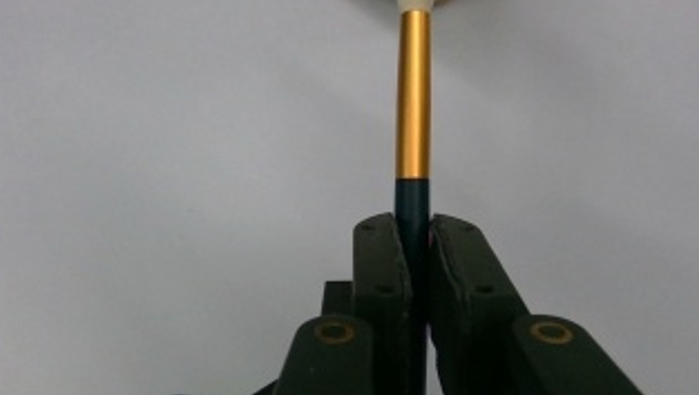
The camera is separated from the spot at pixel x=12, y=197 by 0.183 meters.
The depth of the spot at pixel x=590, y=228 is 0.166 meters.
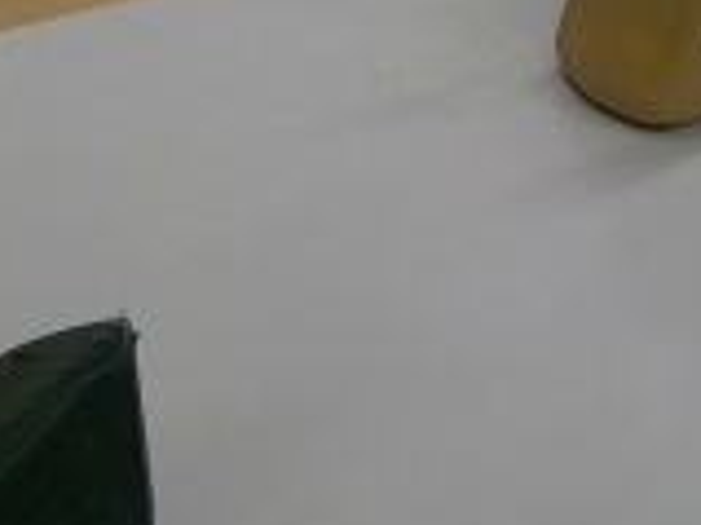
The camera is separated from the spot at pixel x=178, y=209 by 0.302 meters.
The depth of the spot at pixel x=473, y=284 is 0.273 meters.
